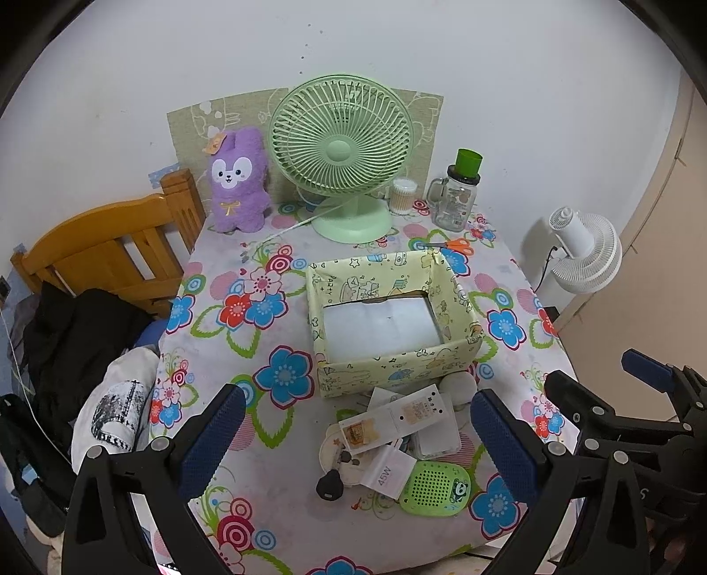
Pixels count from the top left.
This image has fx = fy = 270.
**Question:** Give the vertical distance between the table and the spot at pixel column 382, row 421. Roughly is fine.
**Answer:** 4 cm

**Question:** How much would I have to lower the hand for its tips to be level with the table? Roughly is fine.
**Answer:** 22 cm

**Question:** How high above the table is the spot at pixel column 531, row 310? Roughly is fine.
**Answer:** 0 cm

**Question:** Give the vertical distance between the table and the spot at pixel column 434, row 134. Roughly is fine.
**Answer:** 18 cm

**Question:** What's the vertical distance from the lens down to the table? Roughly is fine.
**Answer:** 35 cm

